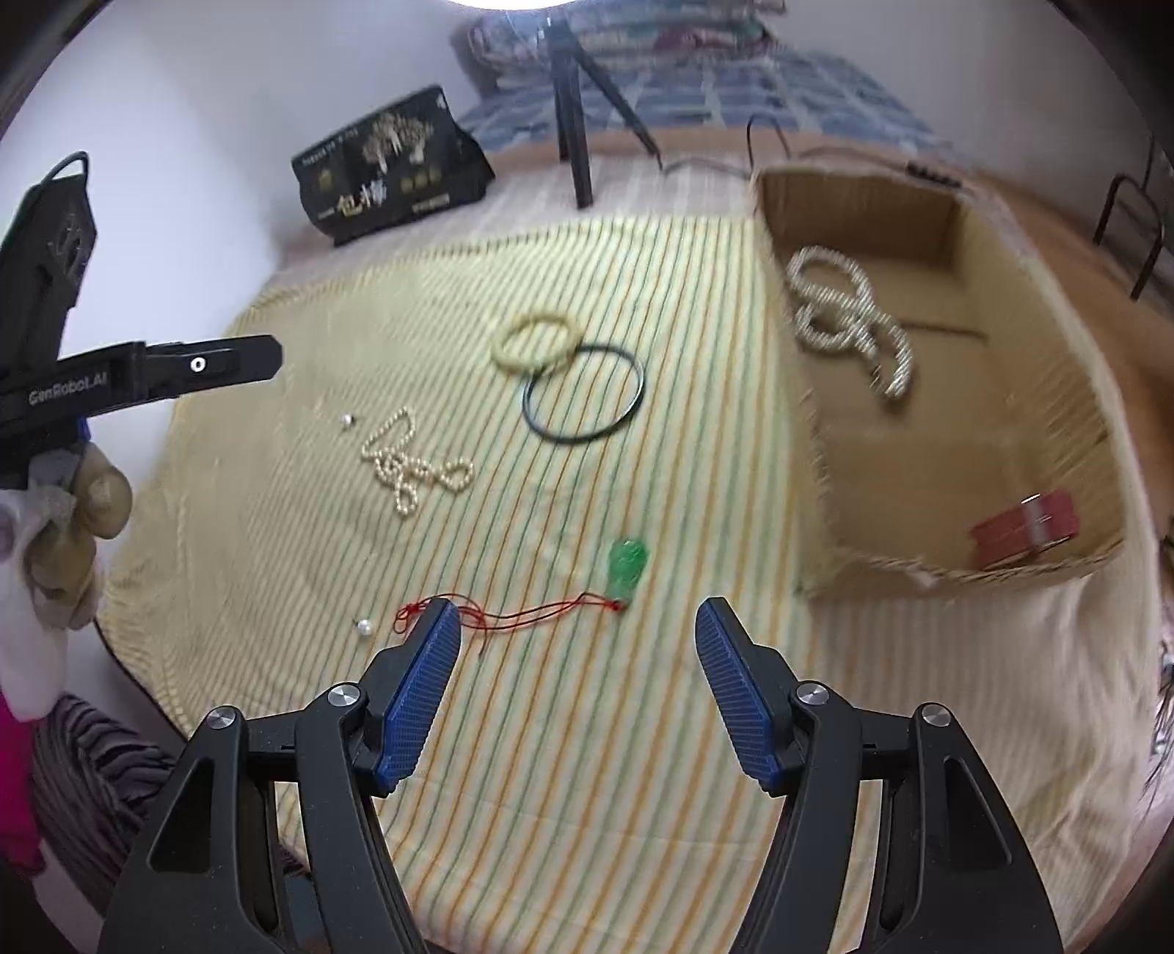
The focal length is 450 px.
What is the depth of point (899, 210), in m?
0.21
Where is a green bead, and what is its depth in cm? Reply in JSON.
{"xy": [629, 555], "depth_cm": 20.2}
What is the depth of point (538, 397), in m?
0.26
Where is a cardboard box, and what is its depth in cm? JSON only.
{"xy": [902, 461], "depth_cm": 17.8}
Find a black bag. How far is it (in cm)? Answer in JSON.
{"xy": [405, 164], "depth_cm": 38.4}
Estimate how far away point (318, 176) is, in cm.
39.3
